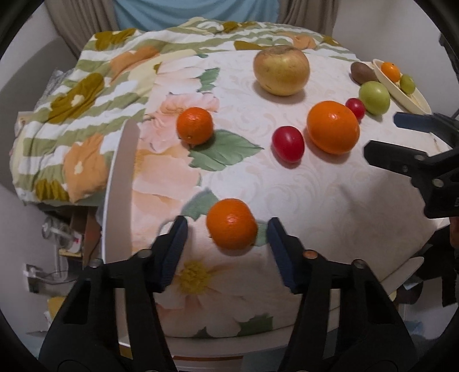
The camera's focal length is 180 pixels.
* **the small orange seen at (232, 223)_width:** 3.1 cm
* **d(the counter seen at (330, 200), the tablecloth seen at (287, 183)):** 4.5 cm
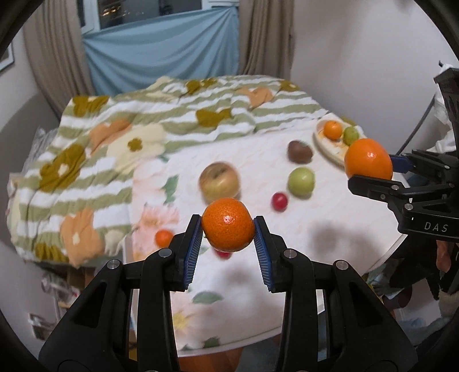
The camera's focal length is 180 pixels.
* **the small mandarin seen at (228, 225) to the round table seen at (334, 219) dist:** 28.7 cm
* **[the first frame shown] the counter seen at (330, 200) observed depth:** 14.1 cm
